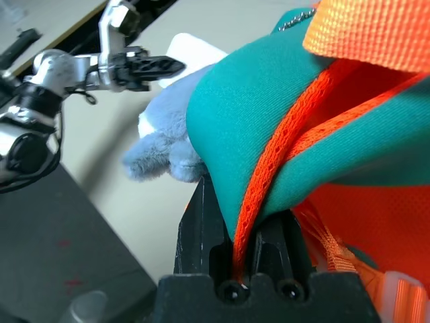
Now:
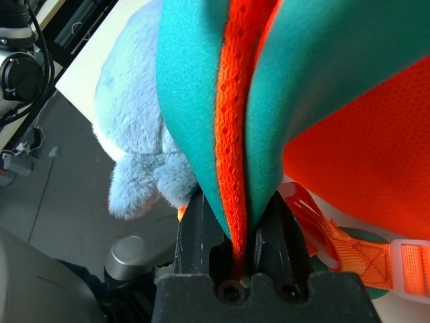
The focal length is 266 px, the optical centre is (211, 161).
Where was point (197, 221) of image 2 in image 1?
on the gripper
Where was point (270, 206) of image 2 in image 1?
on the gripper
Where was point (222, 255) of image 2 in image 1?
on the gripper
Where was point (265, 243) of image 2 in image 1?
on the gripper
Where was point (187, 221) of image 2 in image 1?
on the gripper
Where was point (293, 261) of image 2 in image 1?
on the gripper
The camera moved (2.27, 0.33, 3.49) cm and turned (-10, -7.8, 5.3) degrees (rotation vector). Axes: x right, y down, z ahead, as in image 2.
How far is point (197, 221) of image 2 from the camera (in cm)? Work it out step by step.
Match in image 1: it moves with the camera, so can't triangulate
Estimated depth ≈ 8.9 cm
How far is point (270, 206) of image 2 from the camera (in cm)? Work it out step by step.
Match in image 1: it moves with the camera, so can't triangulate
Estimated depth ≈ 9.2 cm
